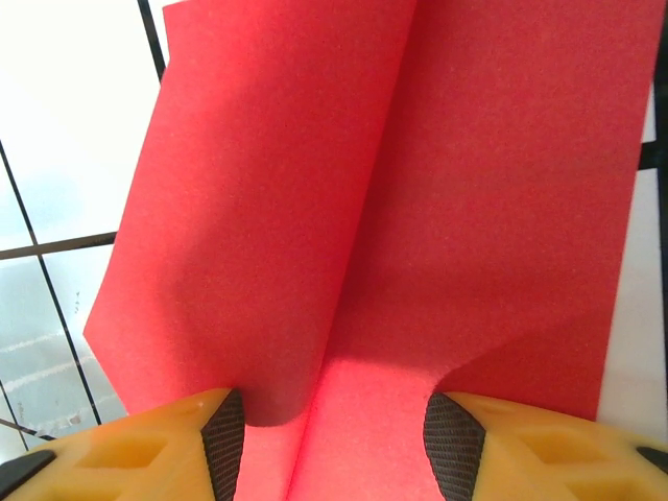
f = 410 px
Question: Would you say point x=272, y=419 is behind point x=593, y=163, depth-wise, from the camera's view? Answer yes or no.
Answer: yes

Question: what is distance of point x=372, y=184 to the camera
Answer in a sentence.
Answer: The camera is 0.080 metres from point x=372, y=184.

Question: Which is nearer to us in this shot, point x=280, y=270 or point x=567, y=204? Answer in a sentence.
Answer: Point x=567, y=204 is closer.

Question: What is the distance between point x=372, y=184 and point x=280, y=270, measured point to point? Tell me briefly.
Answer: Best guess: 0.027 metres.

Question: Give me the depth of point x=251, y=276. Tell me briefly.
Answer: 0.092 metres from the camera.

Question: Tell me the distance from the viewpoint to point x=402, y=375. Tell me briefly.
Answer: About 0.088 metres.

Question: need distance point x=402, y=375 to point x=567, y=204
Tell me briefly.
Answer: Best guess: 0.046 metres.

